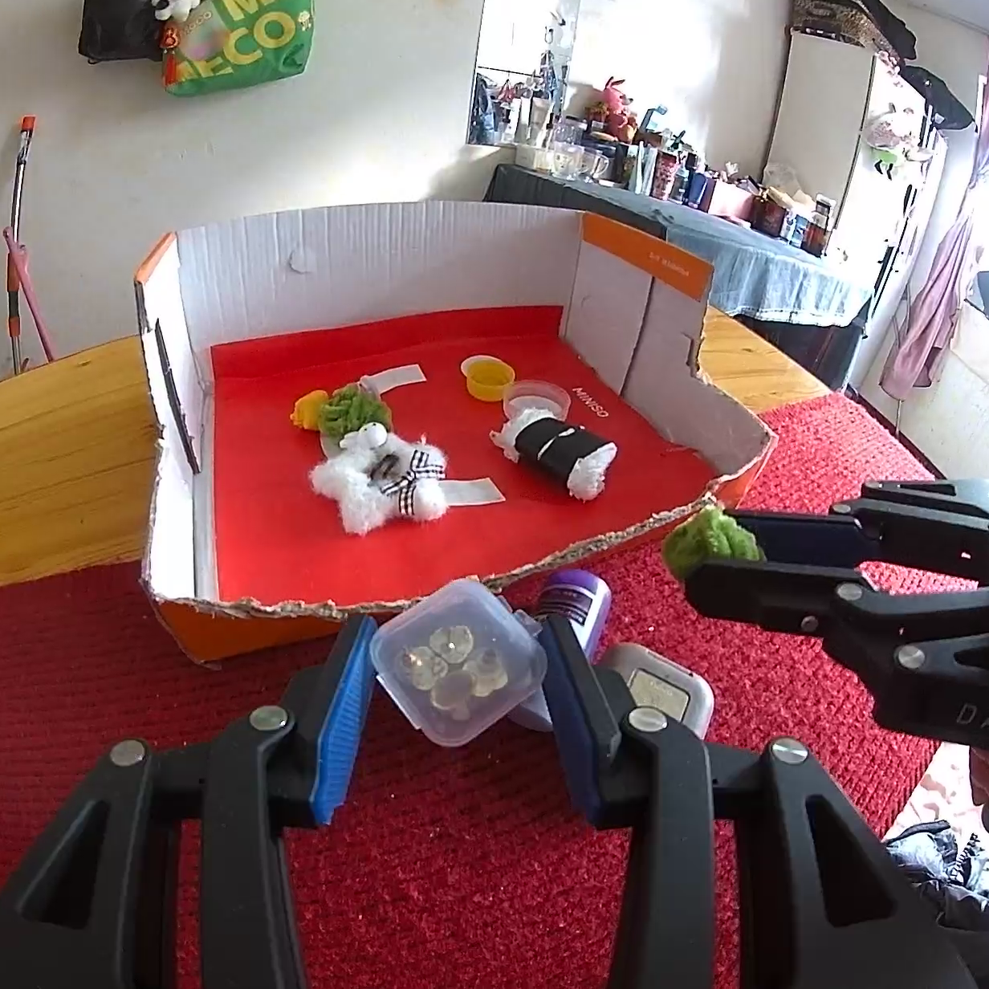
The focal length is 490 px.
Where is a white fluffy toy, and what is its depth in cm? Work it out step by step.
Position in the image: (382, 476)
Opposite edges: (314, 490), (446, 462)
Size in pixels = √((446 - 314)² + (490 - 462)²) = 135 px
Actual size ≈ 6.3 cm
Depth = focal length × actual size / size in pixels = 490 × 6.3 / 135 = 22.9 cm
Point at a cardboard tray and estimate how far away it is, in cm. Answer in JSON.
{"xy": [253, 280], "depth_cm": 26.0}
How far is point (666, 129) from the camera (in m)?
1.087
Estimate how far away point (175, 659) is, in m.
0.160
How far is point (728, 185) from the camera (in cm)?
110.6
